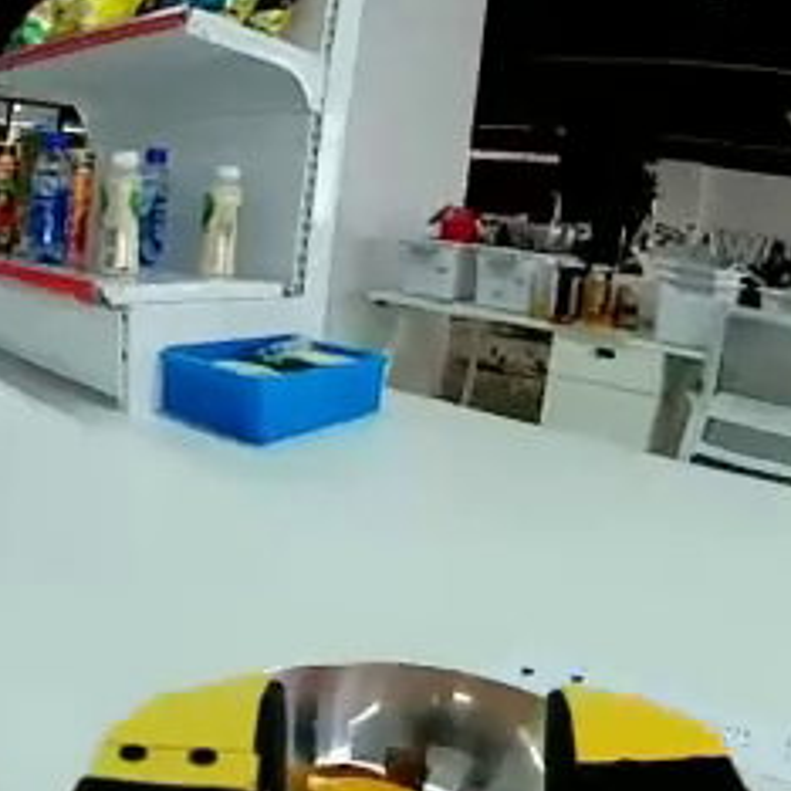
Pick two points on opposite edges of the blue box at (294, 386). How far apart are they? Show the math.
Real size ≈ 30.9 cm
Opposite edges: (165, 401), (383, 376)
Size in the image = √((383 − 165)² + (401 − 376)²) = 219 px
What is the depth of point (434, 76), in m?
3.235
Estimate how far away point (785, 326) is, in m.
2.015
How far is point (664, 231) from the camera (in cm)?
673.7
